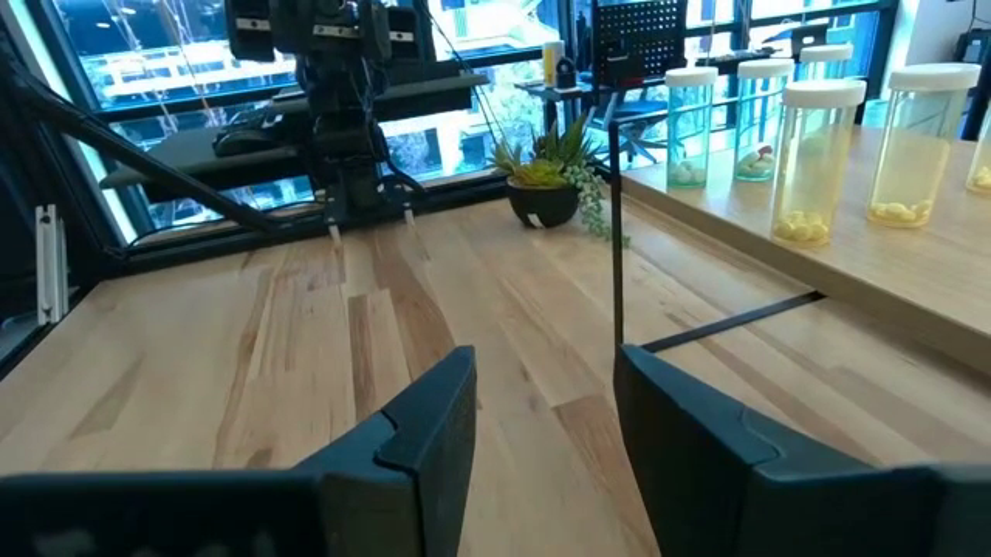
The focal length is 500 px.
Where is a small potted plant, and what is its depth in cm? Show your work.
Location: (555, 186)
Endpoints: (509, 198), (596, 176)
Span in pixels = sqrt((596 - 509)^2 + (198 - 176)^2) = 90 px
Physical span ≈ 11.8 cm
Distance = focal length * physical span / span in pixels = 500 * 11.8 / 90 = 65.6 cm
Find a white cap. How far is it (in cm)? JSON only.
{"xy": [816, 93], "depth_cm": 18.0}
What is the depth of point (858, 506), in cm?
4.3
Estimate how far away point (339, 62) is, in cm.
54.5
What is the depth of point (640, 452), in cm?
9.1
